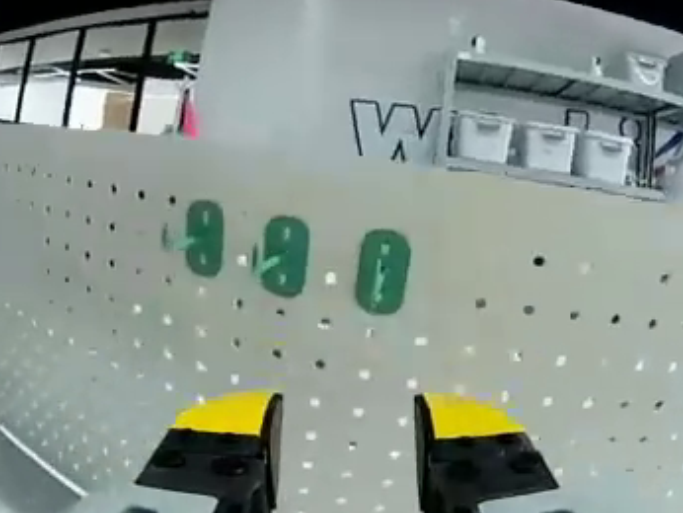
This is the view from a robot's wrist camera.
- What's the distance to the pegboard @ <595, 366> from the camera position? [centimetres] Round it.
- roughly 19cm
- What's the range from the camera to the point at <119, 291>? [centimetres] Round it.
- roughly 26cm
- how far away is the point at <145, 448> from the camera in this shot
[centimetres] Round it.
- roughly 28cm
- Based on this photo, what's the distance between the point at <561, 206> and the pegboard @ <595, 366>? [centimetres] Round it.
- roughly 9cm
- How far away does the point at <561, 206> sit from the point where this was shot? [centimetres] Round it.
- roughly 18cm
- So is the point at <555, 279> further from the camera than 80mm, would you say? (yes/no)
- yes
